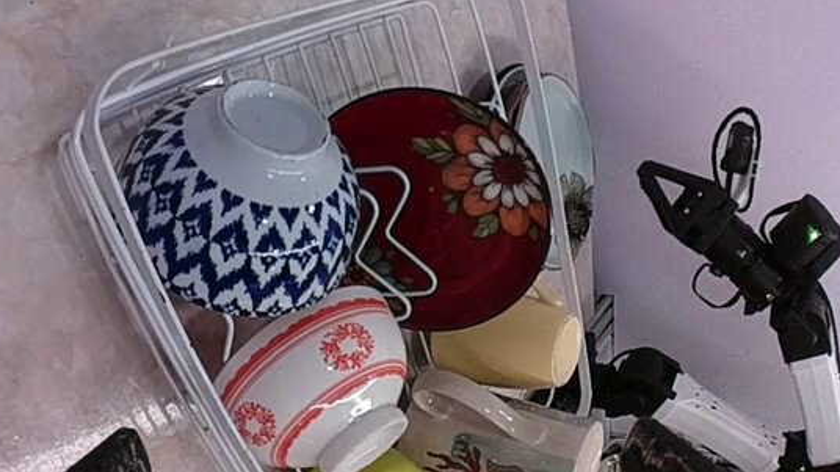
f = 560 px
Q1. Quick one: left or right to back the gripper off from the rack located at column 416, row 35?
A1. Left.

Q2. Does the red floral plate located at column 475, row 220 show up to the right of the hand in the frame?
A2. Yes.

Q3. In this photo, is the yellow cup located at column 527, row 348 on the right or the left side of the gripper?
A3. Right.

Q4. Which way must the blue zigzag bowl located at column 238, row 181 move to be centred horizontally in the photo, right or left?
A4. Right.

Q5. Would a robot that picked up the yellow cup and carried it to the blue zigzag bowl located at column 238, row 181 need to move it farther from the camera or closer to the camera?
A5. Closer.

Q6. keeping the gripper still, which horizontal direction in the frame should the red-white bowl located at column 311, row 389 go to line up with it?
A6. Right.

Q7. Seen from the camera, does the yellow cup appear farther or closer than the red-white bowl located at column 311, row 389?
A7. Farther.

